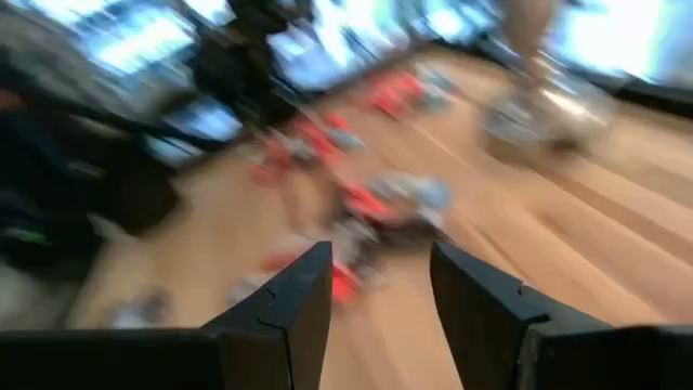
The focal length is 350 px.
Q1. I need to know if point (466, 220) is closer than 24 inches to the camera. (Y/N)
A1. Y

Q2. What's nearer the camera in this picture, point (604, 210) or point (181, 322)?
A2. Should be point (604, 210).

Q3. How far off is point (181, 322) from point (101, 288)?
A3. Best guess: 8.3 inches.

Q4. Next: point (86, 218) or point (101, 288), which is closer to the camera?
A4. Point (101, 288) is closer.

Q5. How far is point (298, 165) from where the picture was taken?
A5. The depth is 22.7 inches.

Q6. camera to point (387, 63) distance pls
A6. 30.9 inches or so.

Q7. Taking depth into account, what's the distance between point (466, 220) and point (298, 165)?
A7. It comes to 12.2 inches.

